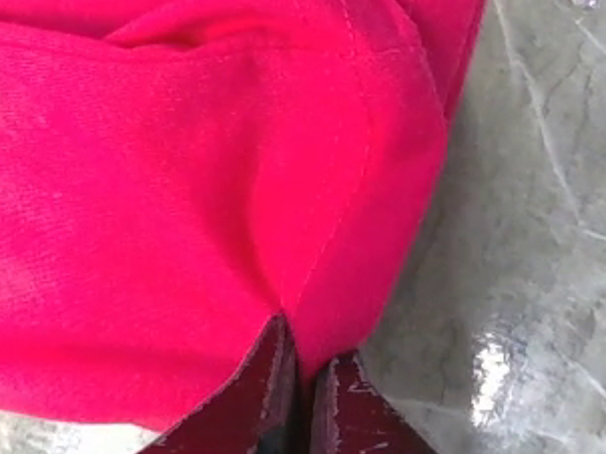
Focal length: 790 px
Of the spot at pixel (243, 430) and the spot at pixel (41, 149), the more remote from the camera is the spot at pixel (41, 149).
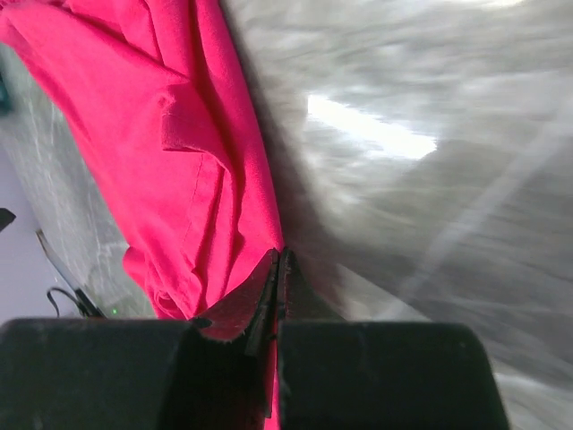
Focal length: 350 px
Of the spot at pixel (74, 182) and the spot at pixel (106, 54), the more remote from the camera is the spot at pixel (74, 182).
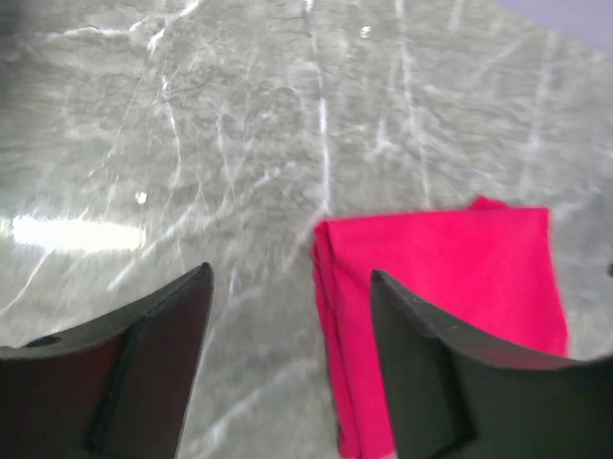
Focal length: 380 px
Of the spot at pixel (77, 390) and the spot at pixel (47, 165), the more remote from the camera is the spot at pixel (47, 165).
